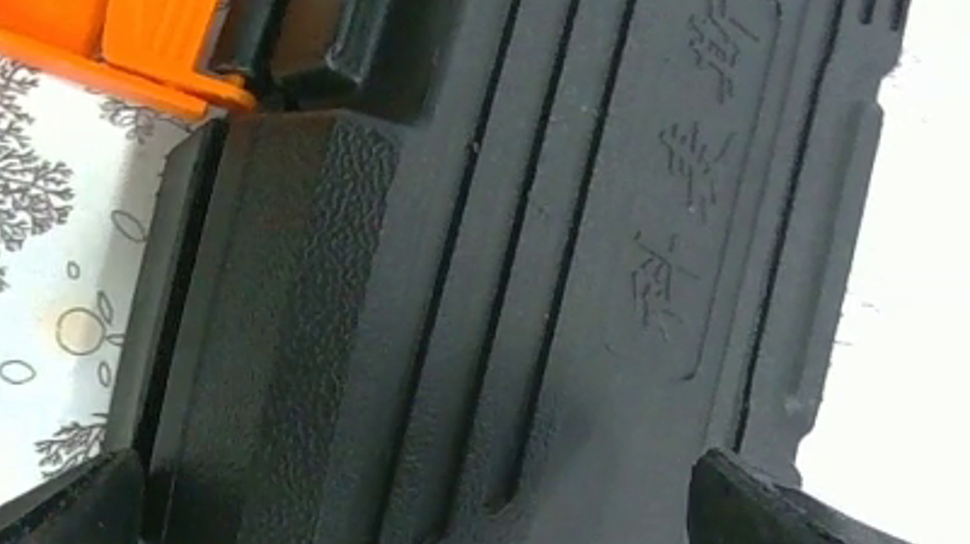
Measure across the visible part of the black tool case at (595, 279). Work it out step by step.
True span: about 13.7 cm
Endpoints: (168, 181), (832, 334)
Apparent span = sqrt((832 - 168)^2 + (334 - 181)^2) = 681 px
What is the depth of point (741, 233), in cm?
17.9
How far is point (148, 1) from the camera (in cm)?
16.0
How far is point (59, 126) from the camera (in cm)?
17.6
